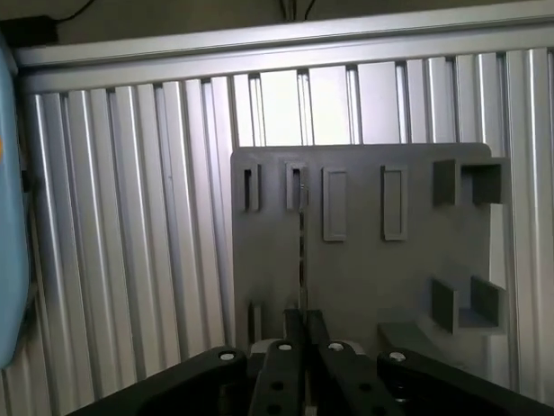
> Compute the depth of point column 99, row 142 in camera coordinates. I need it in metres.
0.295 metres.
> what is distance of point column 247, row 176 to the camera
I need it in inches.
11.0 inches.
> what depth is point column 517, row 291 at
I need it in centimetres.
29.2 centimetres.
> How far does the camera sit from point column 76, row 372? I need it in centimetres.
30.3 centimetres.
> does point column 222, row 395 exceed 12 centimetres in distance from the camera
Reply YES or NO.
NO.
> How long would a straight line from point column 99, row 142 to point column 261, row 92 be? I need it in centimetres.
14.2 centimetres.
